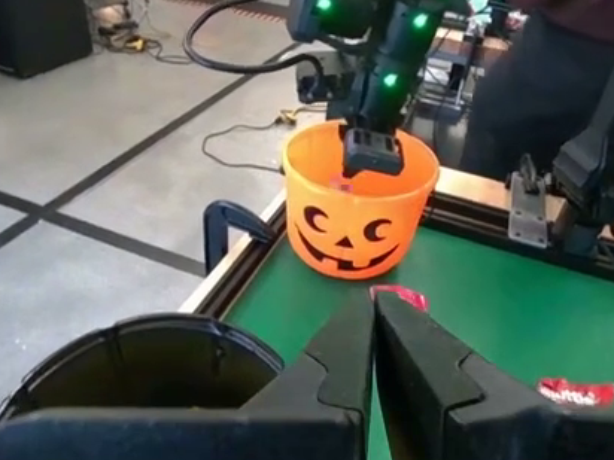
[request] camera to the surface at [78, 11] distance pls
1. 187.4 cm
2. 326.0 cm
[reply] 2. 326.0 cm
[request] Compare the depth of the surface at [547, 209] and the surface at [580, 149]; which is closer to the camera?
1. the surface at [547, 209]
2. the surface at [580, 149]
[reply] 2. the surface at [580, 149]
[request] For the surface at [505, 164] and the surface at [392, 37], which is farther from the camera?
1. the surface at [505, 164]
2. the surface at [392, 37]
[reply] 1. the surface at [505, 164]
